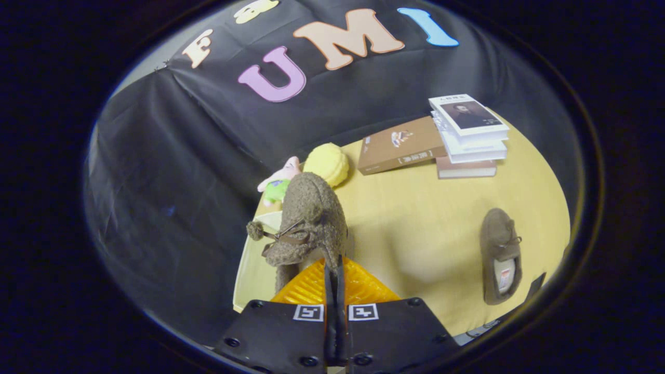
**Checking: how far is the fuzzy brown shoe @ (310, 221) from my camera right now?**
13.9cm.

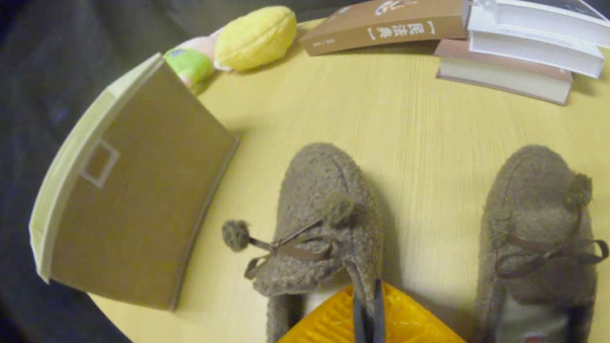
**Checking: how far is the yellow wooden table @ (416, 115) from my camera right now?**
27.4cm.

